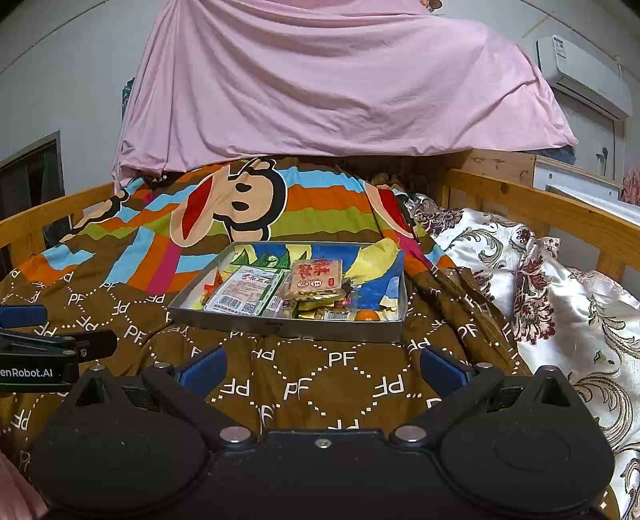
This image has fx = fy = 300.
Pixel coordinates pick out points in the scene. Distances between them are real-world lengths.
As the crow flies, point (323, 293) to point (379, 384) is 155mm.
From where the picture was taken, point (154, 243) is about 589mm away.
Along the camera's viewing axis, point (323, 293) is 408mm out.
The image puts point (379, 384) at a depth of 297mm.
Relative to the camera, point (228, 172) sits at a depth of 787mm.
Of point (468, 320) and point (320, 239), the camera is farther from point (320, 239).
